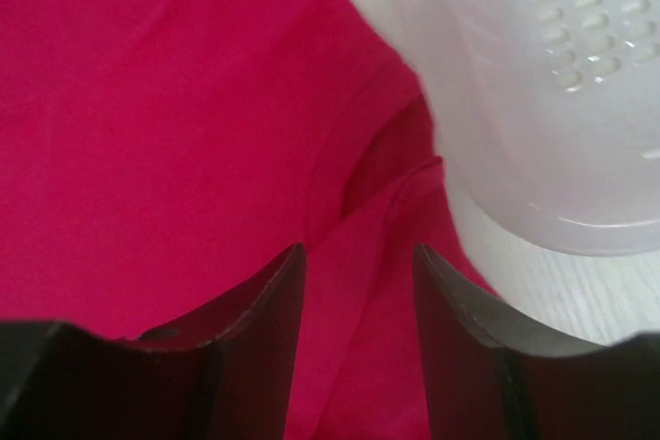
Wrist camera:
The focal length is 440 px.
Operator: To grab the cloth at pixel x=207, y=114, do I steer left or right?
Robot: Left
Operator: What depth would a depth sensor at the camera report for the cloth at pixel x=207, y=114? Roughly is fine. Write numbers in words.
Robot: Twenty-three centimetres
